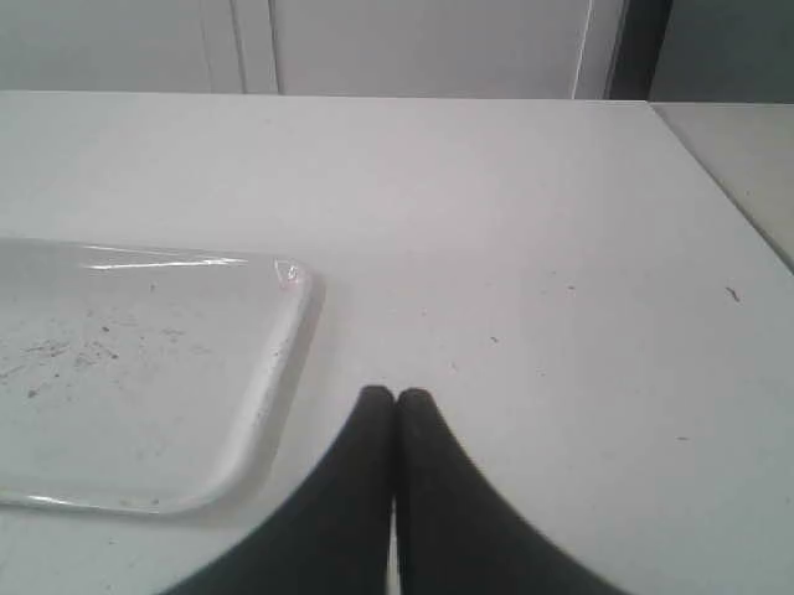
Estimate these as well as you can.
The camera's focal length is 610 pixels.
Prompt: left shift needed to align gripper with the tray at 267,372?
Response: Yes

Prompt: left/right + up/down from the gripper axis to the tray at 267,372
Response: 7.0 centimetres to the left and 10.3 centimetres down

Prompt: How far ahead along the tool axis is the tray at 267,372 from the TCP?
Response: 20.4 centimetres

